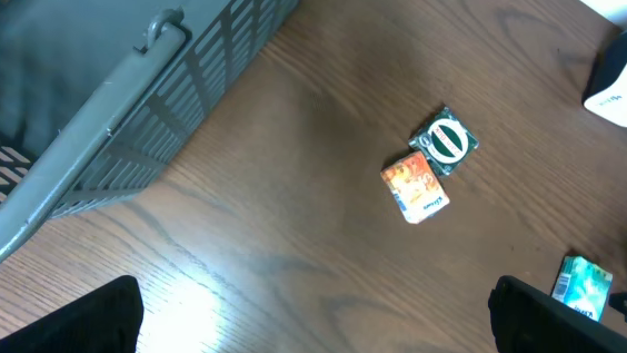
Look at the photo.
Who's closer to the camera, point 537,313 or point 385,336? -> I'd say point 537,313.
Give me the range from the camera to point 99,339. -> Around 8.2 cm.
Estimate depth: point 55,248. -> Depth: 39.1 cm.
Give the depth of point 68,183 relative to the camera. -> Around 16.8 cm.
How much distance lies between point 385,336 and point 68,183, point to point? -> My estimate is 38.7 cm.
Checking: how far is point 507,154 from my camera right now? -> Depth: 48.7 cm.
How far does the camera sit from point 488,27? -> I'd say 50.3 cm.
